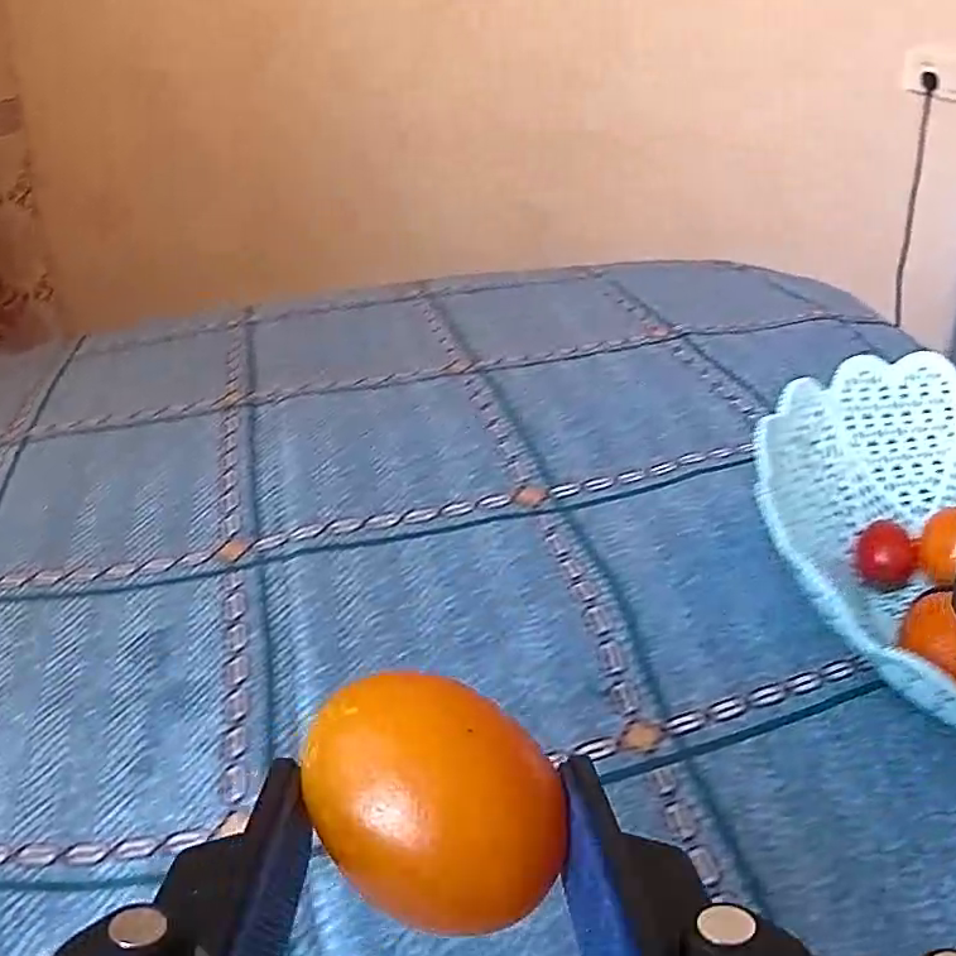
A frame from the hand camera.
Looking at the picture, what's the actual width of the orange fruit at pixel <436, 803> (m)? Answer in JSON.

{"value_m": 0.043}

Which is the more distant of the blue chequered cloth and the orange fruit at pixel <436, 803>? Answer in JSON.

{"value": "blue chequered cloth"}

